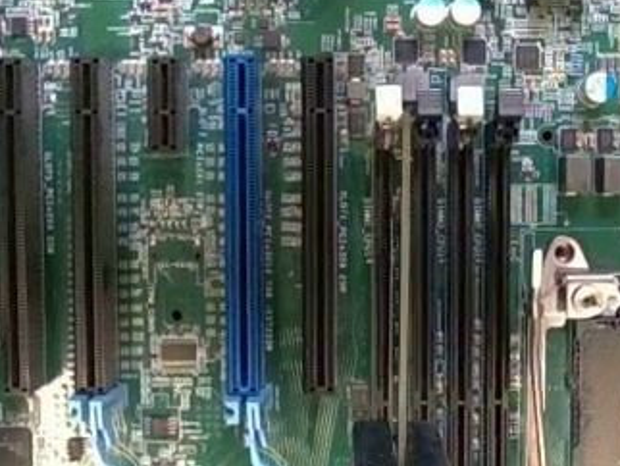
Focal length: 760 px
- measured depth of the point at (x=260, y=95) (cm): 21
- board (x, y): (x=183, y=260)
